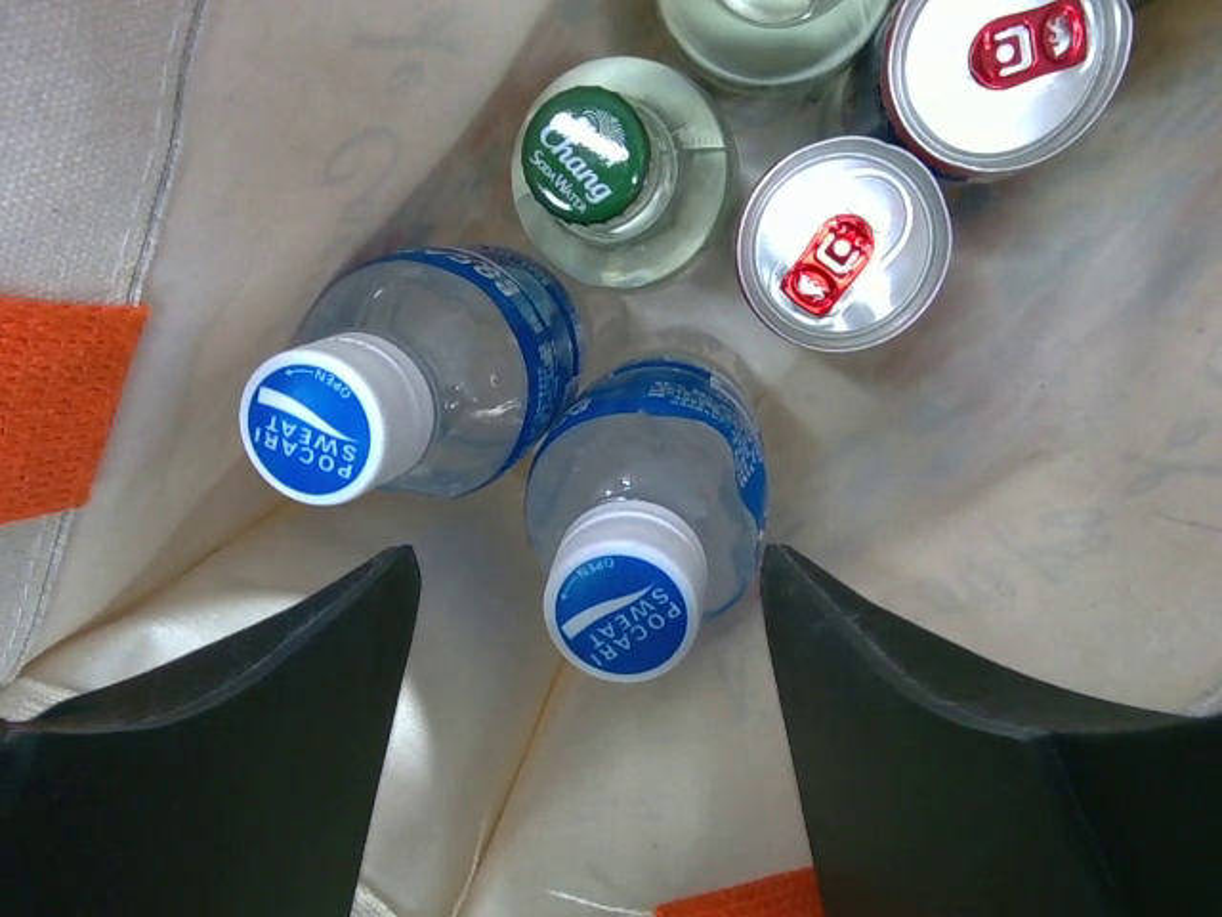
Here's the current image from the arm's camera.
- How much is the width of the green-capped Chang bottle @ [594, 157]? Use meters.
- About 0.058 m
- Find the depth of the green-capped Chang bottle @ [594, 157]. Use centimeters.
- About 15.3 cm
